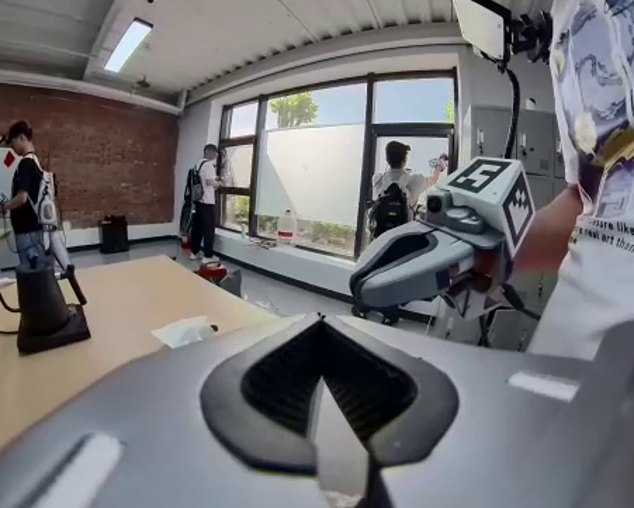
Input: Please report the distance between the lens and the point at x=267, y=294.
Output: Judging by eye, the point at x=267, y=294 is 234 cm from the camera.
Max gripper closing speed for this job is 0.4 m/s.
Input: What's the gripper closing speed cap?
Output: 0.4 m/s
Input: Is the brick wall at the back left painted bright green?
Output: No, it's reddish-brown.
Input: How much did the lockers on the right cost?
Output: Can't tell from a photo.
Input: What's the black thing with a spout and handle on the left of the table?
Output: It's a kettle sitting on its base.
Input: Tell me how far into the scene the tissue at x=182, y=334 sits, measured from the camera.
Output: From where the picture was taken, the tissue at x=182, y=334 is about 37 cm away.
